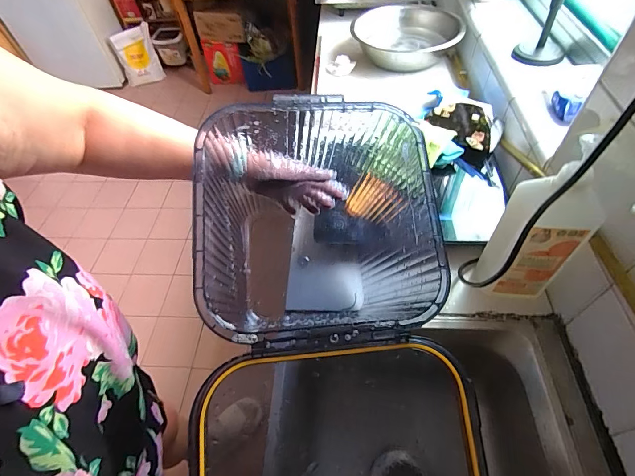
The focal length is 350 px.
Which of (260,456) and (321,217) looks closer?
(321,217)

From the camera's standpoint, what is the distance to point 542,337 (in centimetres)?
56.3

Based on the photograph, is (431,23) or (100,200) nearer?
(431,23)

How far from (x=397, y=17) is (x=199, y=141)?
1.083 meters

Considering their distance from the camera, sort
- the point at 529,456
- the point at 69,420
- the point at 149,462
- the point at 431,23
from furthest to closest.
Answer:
the point at 431,23 > the point at 529,456 > the point at 149,462 > the point at 69,420

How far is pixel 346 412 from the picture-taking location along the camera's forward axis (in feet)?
2.351

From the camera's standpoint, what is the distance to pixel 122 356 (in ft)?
0.999

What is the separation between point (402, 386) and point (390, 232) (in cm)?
30.5

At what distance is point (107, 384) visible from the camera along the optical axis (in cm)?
29.2

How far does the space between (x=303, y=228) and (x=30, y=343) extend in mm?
457

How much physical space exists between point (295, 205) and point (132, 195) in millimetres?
1588

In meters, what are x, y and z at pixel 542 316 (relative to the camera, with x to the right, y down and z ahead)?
(0.370, 0.129, 0.587)

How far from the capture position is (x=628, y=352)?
1.649 ft

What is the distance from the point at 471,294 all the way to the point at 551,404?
0.635 ft

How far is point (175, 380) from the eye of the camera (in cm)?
136.5

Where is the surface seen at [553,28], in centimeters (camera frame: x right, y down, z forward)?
(55.9, -49.7, 81.7)

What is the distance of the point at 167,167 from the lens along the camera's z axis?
44.6cm

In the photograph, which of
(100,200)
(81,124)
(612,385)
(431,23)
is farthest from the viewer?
(100,200)

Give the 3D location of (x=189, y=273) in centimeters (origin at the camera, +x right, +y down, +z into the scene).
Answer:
(-58.0, 15.7, 161.2)

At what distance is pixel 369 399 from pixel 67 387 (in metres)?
0.582

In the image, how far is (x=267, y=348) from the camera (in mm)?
310

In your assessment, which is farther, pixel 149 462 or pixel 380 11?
pixel 380 11

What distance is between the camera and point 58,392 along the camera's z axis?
0.240 meters
